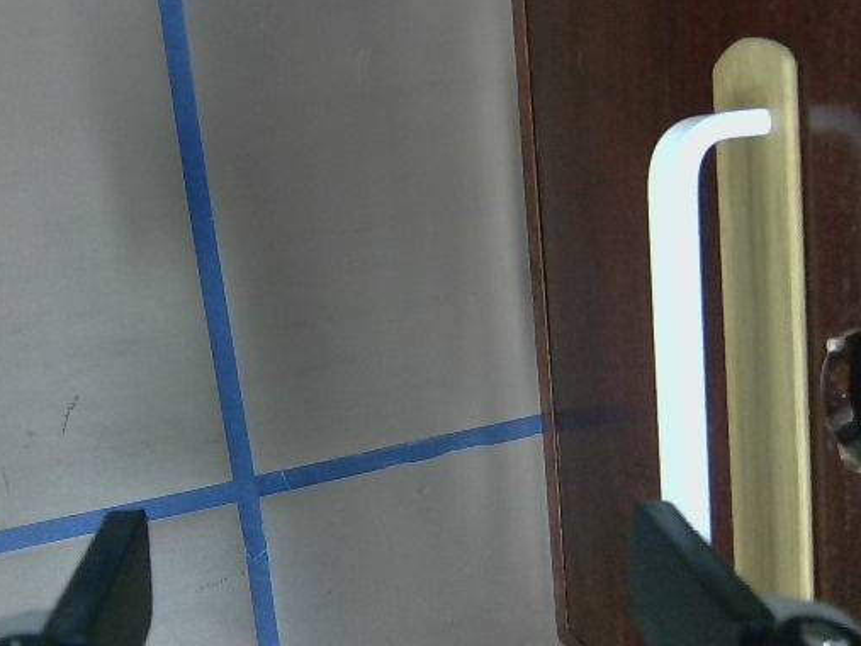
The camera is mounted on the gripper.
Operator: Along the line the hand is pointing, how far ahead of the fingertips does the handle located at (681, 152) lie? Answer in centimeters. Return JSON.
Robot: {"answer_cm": 6.1}
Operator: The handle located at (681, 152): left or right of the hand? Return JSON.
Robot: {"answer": "right"}
